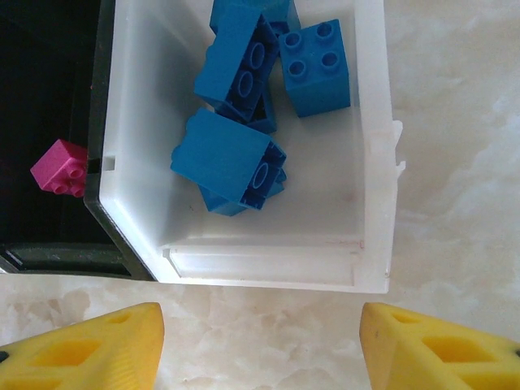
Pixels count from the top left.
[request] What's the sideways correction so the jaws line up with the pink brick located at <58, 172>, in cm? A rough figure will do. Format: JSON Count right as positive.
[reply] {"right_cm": -13}
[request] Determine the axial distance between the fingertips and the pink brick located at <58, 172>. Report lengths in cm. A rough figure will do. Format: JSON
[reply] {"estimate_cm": 13}
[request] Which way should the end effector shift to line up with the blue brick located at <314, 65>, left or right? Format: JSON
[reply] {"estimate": "right"}
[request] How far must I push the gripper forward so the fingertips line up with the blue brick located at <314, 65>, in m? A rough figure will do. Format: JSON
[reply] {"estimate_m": 0.10}
